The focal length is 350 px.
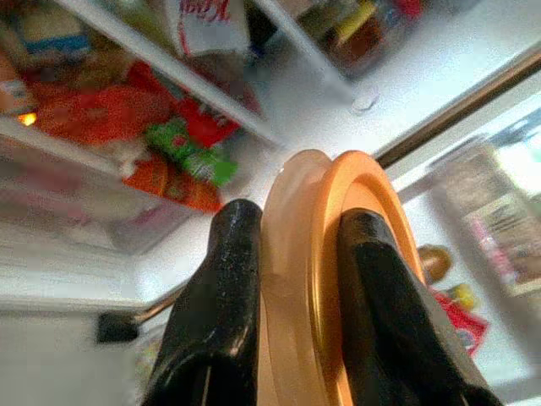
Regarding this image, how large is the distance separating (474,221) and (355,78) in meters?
0.304

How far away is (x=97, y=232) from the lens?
737mm

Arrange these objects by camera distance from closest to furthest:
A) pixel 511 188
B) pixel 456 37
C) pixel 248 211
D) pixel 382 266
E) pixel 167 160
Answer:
pixel 382 266 → pixel 248 211 → pixel 511 188 → pixel 456 37 → pixel 167 160

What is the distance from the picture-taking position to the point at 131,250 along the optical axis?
0.828 meters

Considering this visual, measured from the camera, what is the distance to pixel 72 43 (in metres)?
0.484

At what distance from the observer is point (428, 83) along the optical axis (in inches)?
19.99

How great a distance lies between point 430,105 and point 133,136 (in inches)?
18.05

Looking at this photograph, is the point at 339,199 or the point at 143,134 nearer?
the point at 339,199

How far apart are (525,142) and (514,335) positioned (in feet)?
0.765

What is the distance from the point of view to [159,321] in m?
0.774

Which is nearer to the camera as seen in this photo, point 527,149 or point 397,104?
point 527,149

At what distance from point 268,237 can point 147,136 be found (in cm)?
51.9

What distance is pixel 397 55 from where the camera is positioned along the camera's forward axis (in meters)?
0.538

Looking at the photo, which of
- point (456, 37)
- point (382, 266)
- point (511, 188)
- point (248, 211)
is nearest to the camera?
point (382, 266)

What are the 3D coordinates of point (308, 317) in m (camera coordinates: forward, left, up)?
(0.075, -0.008, -0.026)

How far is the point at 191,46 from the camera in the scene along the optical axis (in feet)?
1.696

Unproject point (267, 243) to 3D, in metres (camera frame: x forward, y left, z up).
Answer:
(0.092, 0.002, -0.011)

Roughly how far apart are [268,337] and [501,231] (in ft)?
1.286

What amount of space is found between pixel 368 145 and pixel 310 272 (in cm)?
50.3

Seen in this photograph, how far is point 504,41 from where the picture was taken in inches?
18.00

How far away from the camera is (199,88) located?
508 millimetres

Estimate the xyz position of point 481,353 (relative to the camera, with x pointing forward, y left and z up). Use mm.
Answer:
(418, -254, -187)

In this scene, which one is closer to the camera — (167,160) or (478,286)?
(478,286)
